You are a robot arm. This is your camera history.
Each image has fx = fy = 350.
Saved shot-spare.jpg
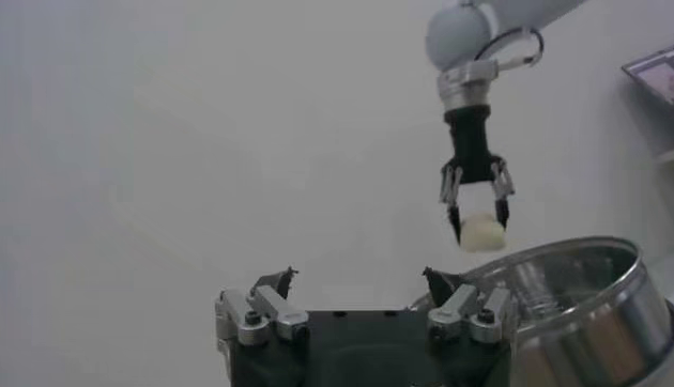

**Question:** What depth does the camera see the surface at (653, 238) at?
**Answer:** 876 mm

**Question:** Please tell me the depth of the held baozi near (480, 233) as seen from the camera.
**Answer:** 474 mm

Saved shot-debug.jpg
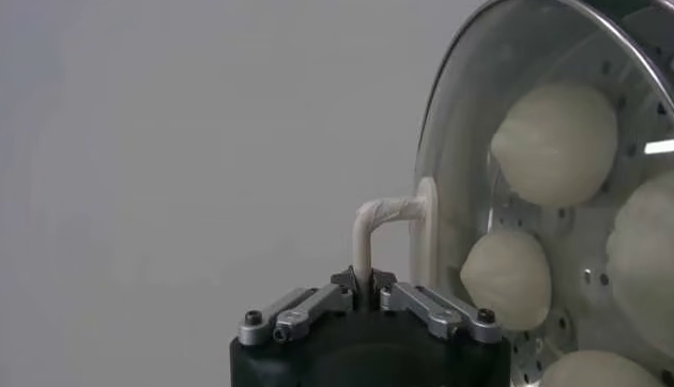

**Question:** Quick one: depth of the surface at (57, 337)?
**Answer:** 482 mm

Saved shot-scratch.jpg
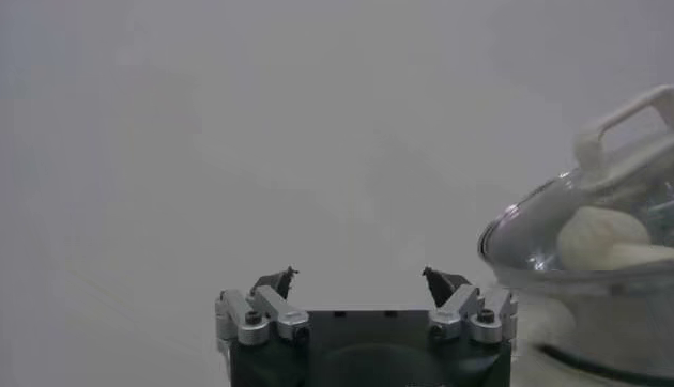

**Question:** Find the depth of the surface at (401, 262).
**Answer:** 586 mm

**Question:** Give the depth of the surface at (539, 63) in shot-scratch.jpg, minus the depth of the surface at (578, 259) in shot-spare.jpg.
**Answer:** 133 mm

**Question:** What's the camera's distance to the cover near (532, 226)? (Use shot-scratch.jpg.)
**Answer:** 368 mm

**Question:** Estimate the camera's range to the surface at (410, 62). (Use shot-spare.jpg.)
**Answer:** 816 mm

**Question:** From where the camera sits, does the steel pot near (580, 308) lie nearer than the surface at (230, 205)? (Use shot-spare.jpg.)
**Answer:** yes

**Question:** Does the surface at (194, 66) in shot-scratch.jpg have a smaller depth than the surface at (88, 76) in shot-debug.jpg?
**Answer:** no

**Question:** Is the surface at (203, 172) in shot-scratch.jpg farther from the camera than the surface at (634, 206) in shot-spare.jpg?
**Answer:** no

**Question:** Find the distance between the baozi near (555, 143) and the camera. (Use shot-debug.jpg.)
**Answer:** 197 mm

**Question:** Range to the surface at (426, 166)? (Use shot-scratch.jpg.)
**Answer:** 591 mm

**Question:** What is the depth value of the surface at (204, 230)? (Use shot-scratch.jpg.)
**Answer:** 586 mm

